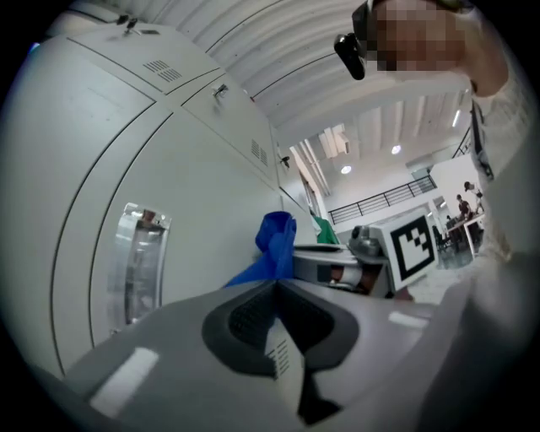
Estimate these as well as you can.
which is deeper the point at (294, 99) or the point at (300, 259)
The point at (294, 99)
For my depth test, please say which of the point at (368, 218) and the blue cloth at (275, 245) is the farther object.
The point at (368, 218)
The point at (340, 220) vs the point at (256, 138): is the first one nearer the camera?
No
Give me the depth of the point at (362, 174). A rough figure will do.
Approx. 17 feet
